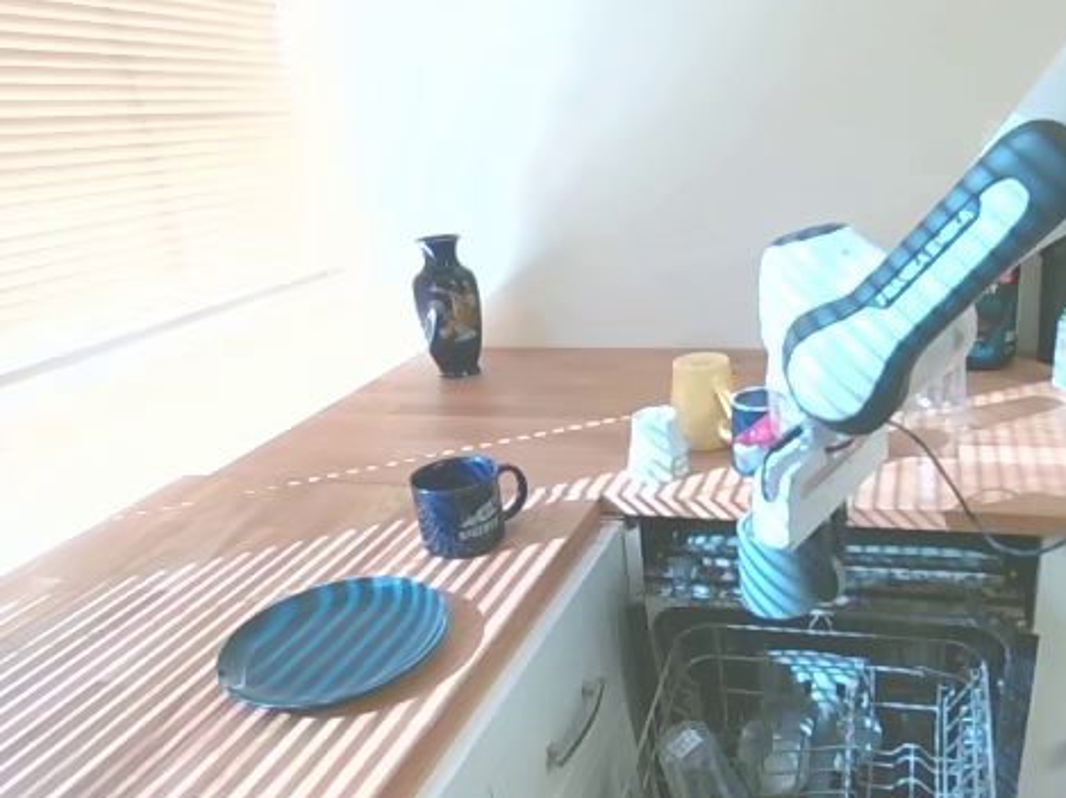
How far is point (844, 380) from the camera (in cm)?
63.0
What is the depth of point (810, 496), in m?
0.790
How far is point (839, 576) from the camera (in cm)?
88.1
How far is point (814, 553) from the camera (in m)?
0.856
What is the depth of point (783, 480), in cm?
75.2
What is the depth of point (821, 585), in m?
0.876
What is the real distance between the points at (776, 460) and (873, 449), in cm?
16.6
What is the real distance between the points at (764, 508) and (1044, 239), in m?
0.310
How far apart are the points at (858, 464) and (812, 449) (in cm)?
9.4
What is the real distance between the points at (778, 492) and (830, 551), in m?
0.133
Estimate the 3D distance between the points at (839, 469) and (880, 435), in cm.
8.2
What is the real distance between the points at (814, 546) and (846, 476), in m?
0.073
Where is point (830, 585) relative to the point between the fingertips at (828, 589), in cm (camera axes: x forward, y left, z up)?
-2.1, 0.2, 0.7
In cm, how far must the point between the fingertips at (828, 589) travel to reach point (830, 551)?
5.3
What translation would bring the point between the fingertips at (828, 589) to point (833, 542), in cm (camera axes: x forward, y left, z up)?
-3.2, 0.2, 5.0
